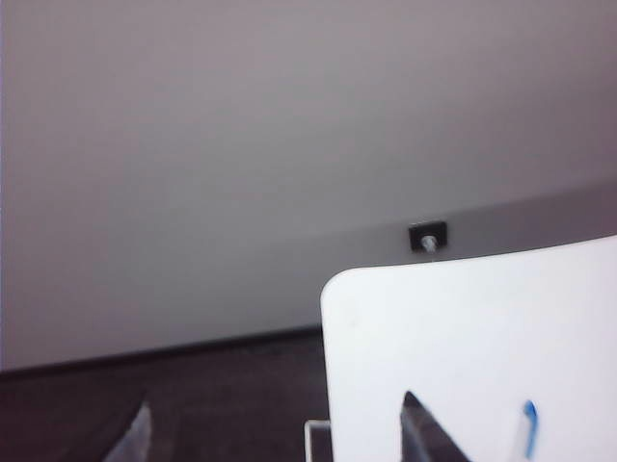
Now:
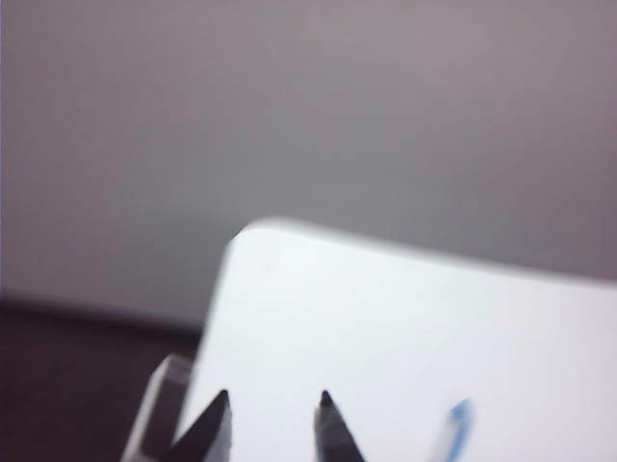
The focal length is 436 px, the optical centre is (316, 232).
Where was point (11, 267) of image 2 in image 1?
[153, 334]
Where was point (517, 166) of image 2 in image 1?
[540, 111]
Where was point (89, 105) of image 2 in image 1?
[160, 206]
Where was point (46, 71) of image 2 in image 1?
[119, 196]
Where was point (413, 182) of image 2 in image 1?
[446, 161]
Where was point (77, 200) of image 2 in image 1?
[180, 273]
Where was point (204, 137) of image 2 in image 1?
[255, 194]
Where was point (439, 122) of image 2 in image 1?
[450, 105]
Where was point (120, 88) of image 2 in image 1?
[177, 185]
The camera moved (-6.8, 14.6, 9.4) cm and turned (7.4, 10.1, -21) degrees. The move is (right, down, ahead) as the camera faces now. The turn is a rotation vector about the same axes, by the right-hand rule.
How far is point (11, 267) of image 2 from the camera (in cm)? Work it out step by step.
Match in image 1: (153, 334)
Lens distortion: small
With the camera's turn undone = (153, 334) rotated by (-7.4, -10.1, 21) degrees = (11, 317)
Parallax in y = 317 − 267 = 50 px
Pixels from centre = 317 − 232 = 85 px
Depth = (focal length × move down − pixels from centre × move ahead) / parallax = (436 × 14.6 − 85 × 9.4) / 50 = (6365.6 − 799) / 50 = 5566.6 / 50 = 111.3 cm
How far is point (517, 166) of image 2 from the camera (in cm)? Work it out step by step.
Match in image 1: (540, 111)
Lens distortion: small
With the camera's turn undone = (540, 111) rotated by (-7.4, -10.1, 21) degrees = (464, 242)
Parallax in y = 242 − 166 = 76 px
Pixels from centre = 242 − 232 = 10 px
Depth = (focal length × move down − pixels from centre × move ahead) / parallax = (436 × 14.6 − 10 × 9.4) / 76 = (6365.6 − 94) / 76 = 6271.6 / 76 = 82.5 cm
